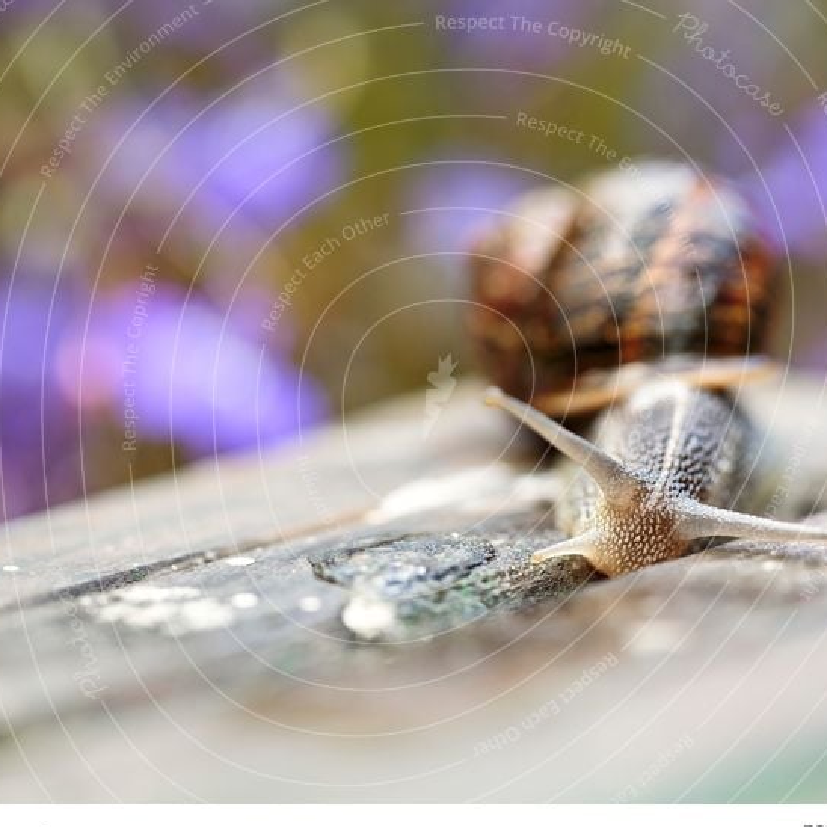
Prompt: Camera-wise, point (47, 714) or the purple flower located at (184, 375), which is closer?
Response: Point (47, 714)

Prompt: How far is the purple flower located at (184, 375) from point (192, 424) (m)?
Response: Approx. 0.007 m

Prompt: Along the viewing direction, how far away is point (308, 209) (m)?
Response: Approx. 0.210 m

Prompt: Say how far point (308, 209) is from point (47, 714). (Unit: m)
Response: Approx. 0.091 m

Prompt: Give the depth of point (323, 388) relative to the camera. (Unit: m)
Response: Approx. 0.219 m

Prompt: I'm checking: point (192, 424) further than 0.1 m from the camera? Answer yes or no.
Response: Yes

